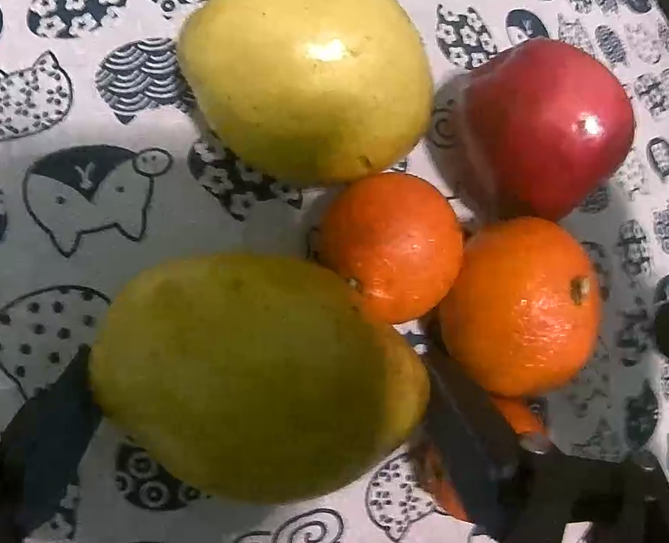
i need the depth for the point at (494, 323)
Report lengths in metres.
0.124 metres
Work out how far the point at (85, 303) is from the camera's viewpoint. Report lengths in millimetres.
115 millimetres
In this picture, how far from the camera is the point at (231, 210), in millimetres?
136 millimetres
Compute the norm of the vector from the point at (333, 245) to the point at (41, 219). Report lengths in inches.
3.6 inches
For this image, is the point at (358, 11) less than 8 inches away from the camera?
Yes
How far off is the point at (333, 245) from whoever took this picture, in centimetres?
12.2 centimetres
